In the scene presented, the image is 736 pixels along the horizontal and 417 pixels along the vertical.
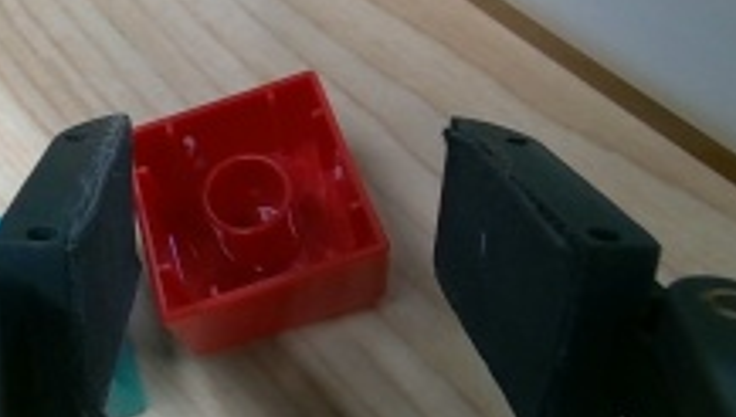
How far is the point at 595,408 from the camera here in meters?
0.082

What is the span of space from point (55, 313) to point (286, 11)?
93 millimetres

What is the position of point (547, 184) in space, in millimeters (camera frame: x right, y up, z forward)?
(19, 3, 85)

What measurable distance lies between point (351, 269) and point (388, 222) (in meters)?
0.028

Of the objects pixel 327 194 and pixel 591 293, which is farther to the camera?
pixel 327 194

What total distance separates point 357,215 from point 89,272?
0.110ft

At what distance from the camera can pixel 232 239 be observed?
0.296 ft

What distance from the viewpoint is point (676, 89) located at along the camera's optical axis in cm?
11.7

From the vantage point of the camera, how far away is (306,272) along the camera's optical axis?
0.287 ft

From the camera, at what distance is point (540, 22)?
12.9 centimetres

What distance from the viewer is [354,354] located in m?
0.117

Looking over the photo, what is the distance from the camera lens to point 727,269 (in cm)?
12.2

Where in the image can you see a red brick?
(259, 211)

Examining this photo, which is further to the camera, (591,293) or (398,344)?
(398,344)

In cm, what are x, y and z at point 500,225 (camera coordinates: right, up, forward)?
(1.4, -0.2, 8.7)

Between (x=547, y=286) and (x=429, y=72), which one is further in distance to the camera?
(x=429, y=72)

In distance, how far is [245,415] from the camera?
113 millimetres
